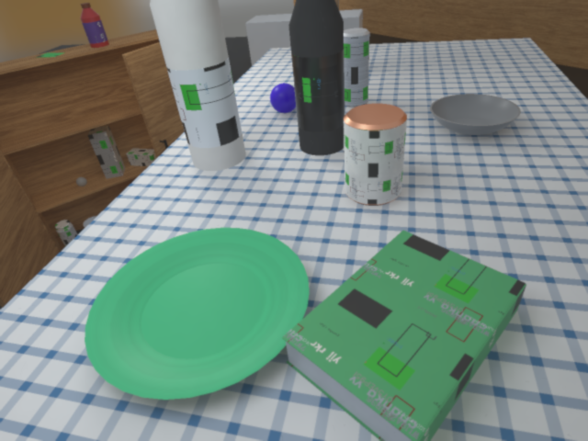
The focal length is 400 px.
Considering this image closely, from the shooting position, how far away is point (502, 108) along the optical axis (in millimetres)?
666

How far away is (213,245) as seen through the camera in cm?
45.6

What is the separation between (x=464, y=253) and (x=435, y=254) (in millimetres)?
68

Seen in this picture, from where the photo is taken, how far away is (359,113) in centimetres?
47.6

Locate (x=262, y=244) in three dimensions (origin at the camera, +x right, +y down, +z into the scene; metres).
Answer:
(-0.035, 0.027, 0.444)

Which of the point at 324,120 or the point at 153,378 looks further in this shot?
the point at 324,120

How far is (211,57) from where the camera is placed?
0.534 metres

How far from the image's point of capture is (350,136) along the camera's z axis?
1.534 ft

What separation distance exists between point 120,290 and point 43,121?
1.455m

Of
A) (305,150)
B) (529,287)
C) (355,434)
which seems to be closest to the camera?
(355,434)

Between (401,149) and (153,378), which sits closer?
(153,378)

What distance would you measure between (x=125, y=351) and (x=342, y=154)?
1.378 ft

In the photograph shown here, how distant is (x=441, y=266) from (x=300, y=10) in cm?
37.8

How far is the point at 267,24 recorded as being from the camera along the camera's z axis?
1.760 metres

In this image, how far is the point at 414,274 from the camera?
0.361 m

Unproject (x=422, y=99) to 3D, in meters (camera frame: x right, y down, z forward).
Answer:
(0.252, -0.237, 0.782)

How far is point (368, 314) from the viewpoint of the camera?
0.329 m

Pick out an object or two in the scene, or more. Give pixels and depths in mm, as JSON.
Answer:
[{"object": "can", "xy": [356, 66], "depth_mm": 733}, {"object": "bowl", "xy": [474, 113], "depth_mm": 692}, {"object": "ball", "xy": [283, 97], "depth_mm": 750}, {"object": "plate", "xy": [196, 313], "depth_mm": 387}]
